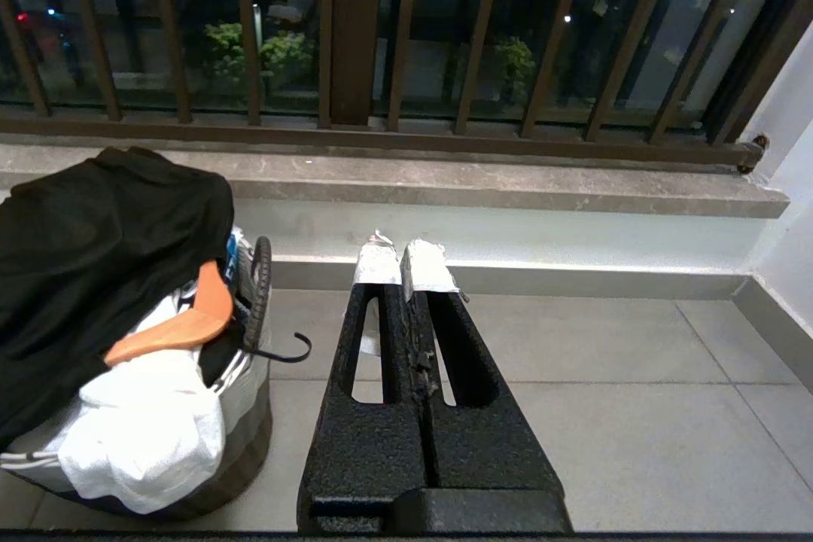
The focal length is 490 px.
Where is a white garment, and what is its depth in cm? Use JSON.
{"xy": [143, 443], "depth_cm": 38.5}
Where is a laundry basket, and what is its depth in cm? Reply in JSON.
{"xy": [244, 390], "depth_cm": 49.5}
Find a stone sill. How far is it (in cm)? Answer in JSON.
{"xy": [270, 174], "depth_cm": 85.1}
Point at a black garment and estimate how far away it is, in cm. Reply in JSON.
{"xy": [106, 232], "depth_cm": 50.9}
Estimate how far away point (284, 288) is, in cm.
100.5
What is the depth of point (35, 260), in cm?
47.6
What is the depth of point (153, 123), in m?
0.854
